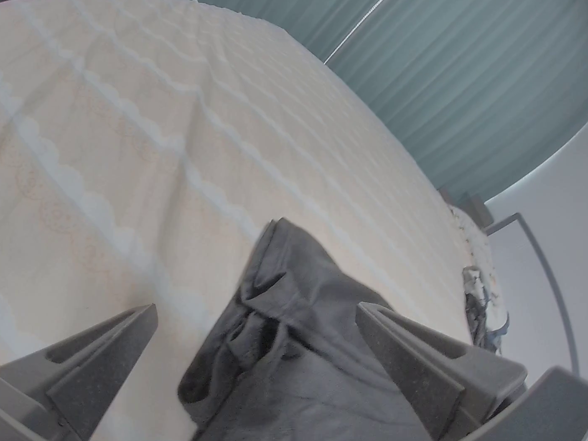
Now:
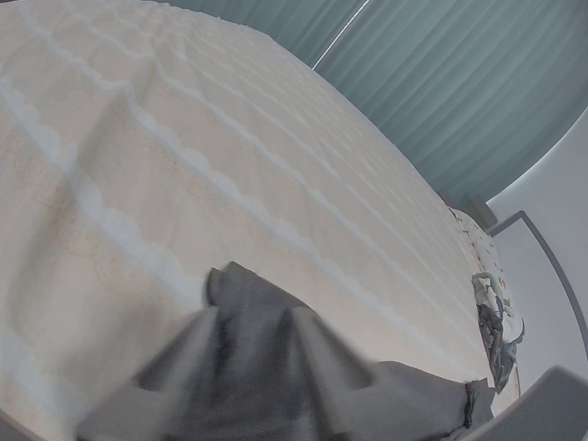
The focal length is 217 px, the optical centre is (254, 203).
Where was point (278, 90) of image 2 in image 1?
[298, 90]
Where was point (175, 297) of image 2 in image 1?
[253, 238]
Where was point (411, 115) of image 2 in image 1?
[417, 114]
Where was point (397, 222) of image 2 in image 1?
[394, 209]
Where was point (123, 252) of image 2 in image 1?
[220, 208]
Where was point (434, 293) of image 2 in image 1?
[422, 270]
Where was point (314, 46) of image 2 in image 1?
[327, 41]
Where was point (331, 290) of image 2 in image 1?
[342, 248]
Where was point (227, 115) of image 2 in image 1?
[266, 116]
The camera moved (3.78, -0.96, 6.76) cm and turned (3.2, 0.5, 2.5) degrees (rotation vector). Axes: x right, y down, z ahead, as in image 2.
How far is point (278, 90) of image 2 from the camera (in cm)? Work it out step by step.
Same point in image 1: (298, 90)
Lens distortion: too large to triangulate
Depth ≈ 38.3 cm
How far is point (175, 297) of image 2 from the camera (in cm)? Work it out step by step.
Same point in image 1: (253, 238)
Lens distortion: too large to triangulate
Depth ≈ 9.8 cm
